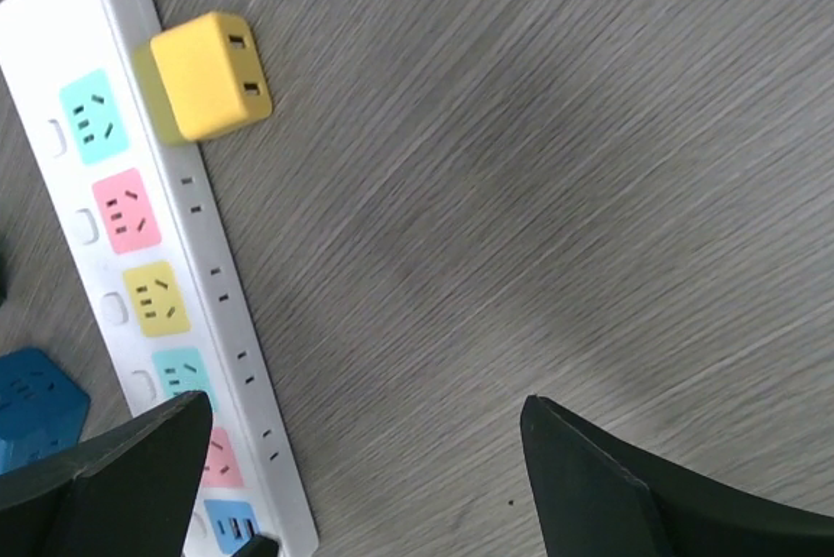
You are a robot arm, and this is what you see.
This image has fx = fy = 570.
distance from camera to the strip at x=126, y=222?
A. 0.054 meters
B. 0.258 meters
C. 0.118 meters
D. 0.025 meters
B
need width of the plug at x=208, y=74
A. 0.040 meters
B. 0.069 meters
A
The plug at x=208, y=74 — depth?
A. 0.470 meters
B. 0.219 meters
B
How far would I have to move to get from the plug at x=208, y=74 to the strip at x=126, y=222 in a straight line?
A. 0.080 meters
B. 0.041 meters
A
